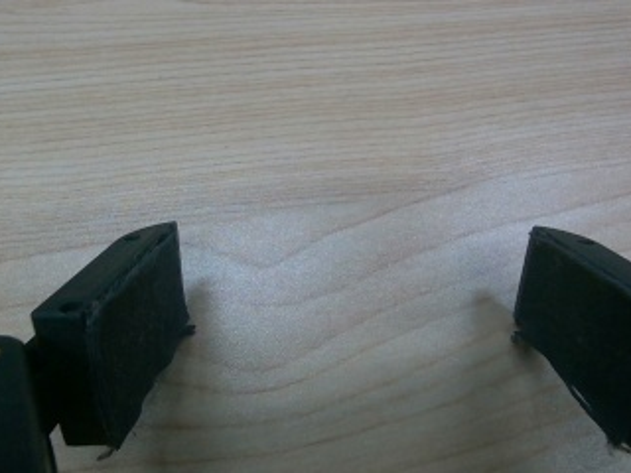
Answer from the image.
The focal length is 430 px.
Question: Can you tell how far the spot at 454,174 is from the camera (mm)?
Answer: 120 mm

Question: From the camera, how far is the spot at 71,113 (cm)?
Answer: 12.9 cm

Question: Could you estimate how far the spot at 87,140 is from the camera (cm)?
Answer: 12.5 cm

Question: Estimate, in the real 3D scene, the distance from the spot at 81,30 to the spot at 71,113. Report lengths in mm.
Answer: 38 mm

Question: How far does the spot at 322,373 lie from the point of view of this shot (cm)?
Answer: 9.5 cm

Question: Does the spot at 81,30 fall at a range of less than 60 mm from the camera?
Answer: no

